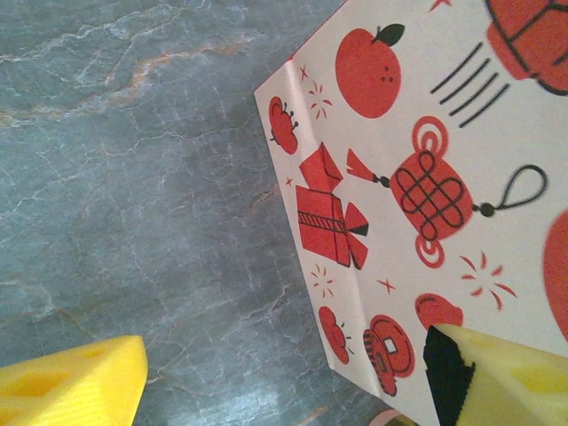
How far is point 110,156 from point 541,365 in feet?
0.684

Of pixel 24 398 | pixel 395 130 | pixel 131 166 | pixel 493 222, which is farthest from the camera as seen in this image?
pixel 131 166

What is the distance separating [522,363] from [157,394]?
199 mm

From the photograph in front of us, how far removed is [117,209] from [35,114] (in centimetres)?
6.4

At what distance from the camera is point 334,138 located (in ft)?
0.601

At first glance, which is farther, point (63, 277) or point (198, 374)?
point (198, 374)

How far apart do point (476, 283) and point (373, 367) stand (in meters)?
0.103

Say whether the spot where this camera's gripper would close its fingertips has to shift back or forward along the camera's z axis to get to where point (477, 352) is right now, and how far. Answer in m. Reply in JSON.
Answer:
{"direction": "back", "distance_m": 0.021}

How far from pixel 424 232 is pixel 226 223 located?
126mm

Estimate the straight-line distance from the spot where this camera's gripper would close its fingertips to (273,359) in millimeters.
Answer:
163

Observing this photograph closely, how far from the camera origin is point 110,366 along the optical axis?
0.077 meters

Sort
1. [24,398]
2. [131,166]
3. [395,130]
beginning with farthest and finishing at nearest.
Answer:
[131,166] > [395,130] > [24,398]

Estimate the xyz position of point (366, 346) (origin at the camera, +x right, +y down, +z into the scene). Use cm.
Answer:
(5.3, 8.1, 21.3)

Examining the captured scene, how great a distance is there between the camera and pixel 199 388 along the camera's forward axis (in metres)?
0.218

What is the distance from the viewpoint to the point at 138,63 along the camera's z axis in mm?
208

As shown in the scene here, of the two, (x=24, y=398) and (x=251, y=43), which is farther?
(x=251, y=43)

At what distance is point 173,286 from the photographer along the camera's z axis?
213 millimetres

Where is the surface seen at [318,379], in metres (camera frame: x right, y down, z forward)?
(0.029, 0.123, 0.258)

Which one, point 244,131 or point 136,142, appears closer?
point 136,142

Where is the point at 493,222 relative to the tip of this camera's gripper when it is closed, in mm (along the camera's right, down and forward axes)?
(75, -32, 30)

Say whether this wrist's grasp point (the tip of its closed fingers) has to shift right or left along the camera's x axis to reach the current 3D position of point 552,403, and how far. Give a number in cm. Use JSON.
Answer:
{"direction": "right", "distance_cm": 4.3}

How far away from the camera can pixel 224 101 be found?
0.764ft

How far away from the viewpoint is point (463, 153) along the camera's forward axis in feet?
0.412

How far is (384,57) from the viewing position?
142 millimetres

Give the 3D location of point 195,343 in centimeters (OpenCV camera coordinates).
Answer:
(-5.3, 8.1, 21.8)

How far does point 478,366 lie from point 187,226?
0.590 ft

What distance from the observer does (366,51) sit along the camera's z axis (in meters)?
0.148
